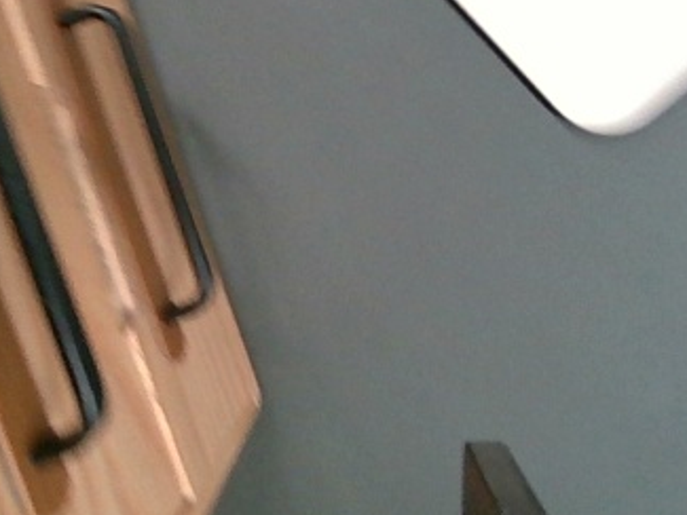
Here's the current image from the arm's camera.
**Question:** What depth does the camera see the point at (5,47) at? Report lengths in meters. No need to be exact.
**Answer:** 0.34 meters

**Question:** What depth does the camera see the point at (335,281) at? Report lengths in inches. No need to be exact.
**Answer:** 22 inches

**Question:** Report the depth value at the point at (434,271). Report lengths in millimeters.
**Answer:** 539 millimeters

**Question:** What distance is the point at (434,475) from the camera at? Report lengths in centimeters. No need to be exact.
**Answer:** 57 centimeters

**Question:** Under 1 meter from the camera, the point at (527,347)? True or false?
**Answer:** true

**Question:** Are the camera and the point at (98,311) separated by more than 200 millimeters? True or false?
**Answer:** true

